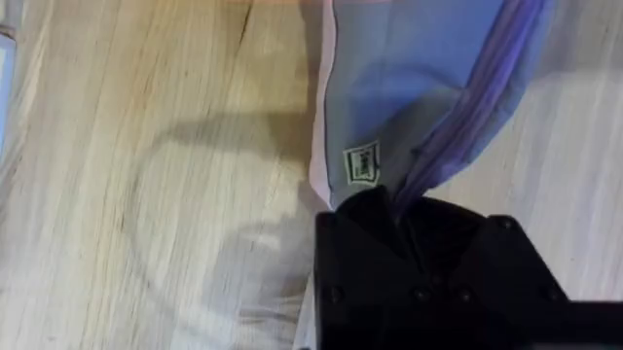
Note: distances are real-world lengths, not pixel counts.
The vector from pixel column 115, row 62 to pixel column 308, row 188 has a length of 17.2 cm.
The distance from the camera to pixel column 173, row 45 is 26.5 cm.
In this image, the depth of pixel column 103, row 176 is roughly 26.5 cm.
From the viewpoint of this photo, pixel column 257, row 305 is 27.2 cm away.
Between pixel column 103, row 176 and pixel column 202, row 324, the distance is 13.4 cm.
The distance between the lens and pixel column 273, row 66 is 26.9 cm.
